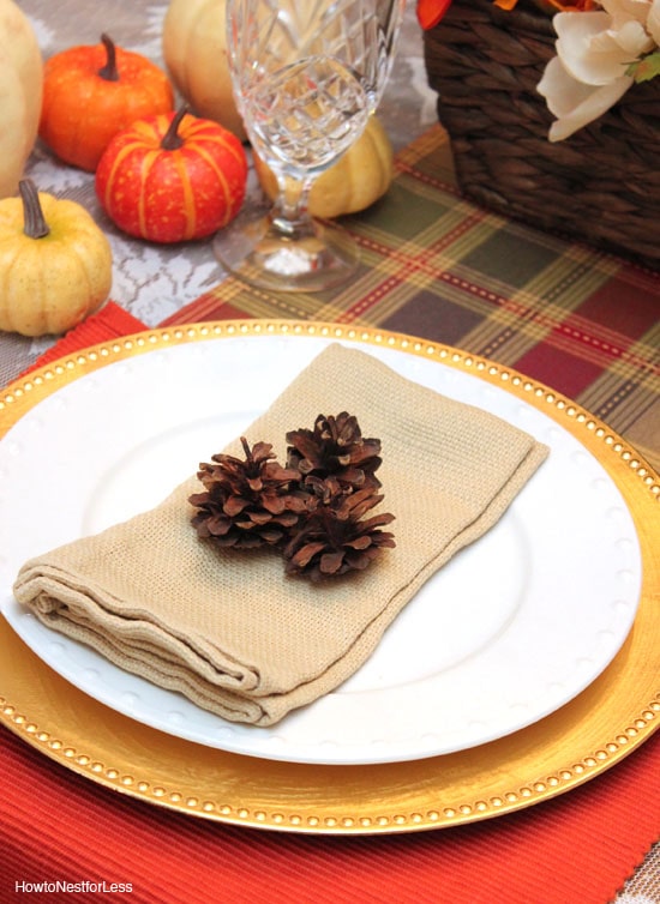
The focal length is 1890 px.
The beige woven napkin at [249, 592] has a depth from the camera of 75.2 cm.
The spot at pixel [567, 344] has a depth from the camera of 100.4 cm.
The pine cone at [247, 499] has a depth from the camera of 76.1 cm.
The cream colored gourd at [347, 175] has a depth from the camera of 106.2 cm.
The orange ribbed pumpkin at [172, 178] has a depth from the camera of 102.9 cm.
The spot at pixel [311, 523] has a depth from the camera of 75.8 cm.
